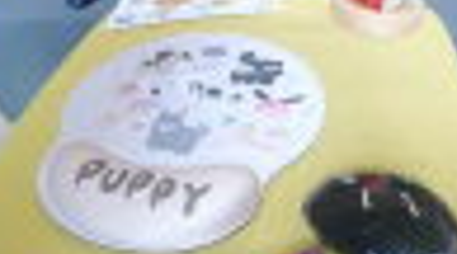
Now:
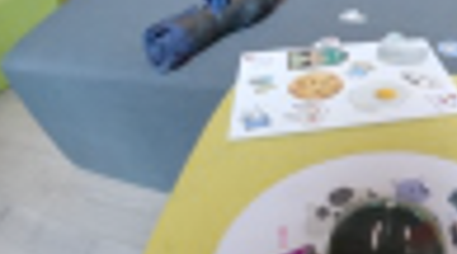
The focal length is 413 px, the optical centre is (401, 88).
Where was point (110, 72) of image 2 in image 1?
[36, 13]
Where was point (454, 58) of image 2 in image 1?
out of view
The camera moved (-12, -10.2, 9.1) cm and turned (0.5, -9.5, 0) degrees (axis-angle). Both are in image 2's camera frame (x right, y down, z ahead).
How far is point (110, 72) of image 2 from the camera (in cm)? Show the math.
Same point in image 1: (36, 13)
Lens distortion: too large to triangulate
Depth ≈ 49.3 cm
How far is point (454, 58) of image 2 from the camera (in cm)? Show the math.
Same point in image 1: out of view, so can't triangulate
Depth ≈ 52.8 cm
